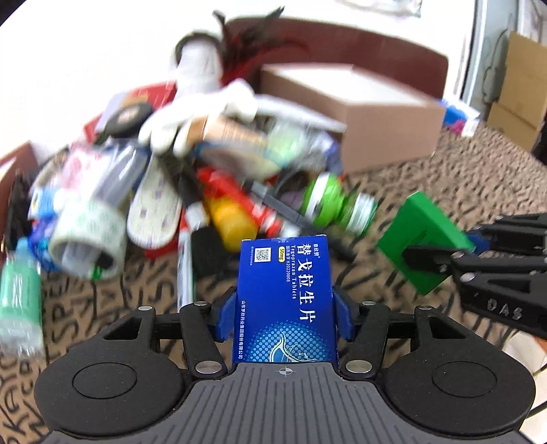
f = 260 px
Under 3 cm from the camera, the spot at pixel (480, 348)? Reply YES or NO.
NO

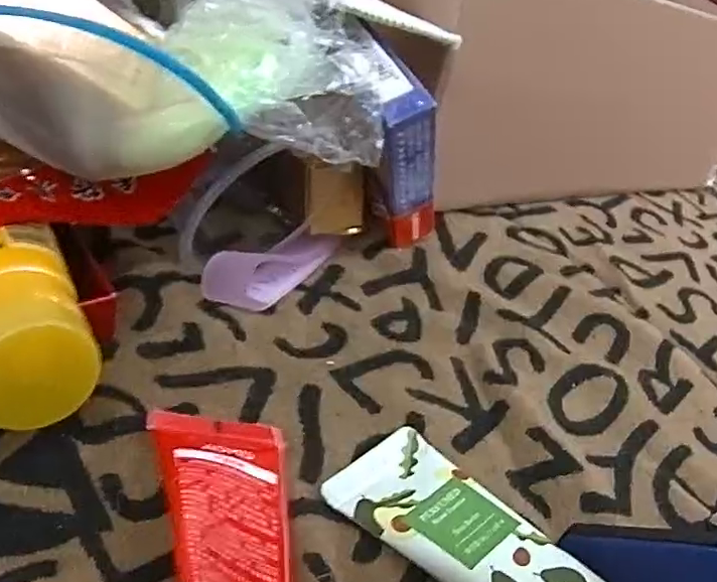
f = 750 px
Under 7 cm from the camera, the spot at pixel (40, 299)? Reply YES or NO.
NO

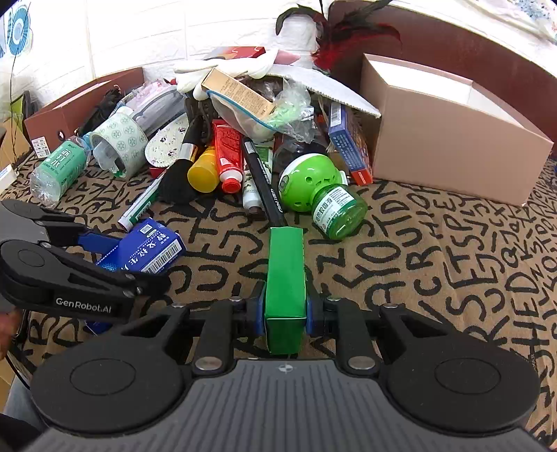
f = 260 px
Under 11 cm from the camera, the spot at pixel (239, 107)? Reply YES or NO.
NO

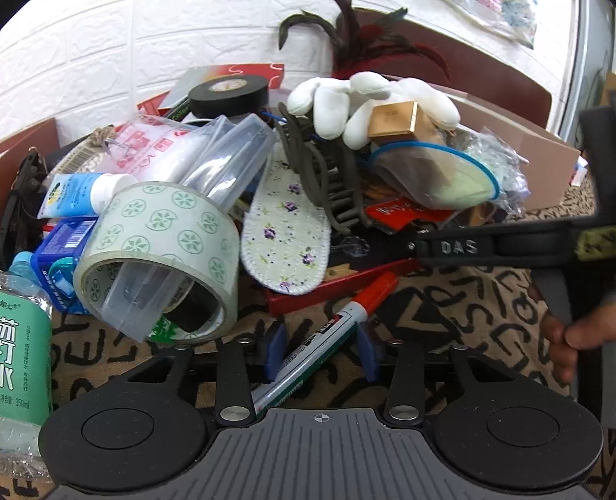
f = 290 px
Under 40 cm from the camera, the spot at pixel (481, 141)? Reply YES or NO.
YES

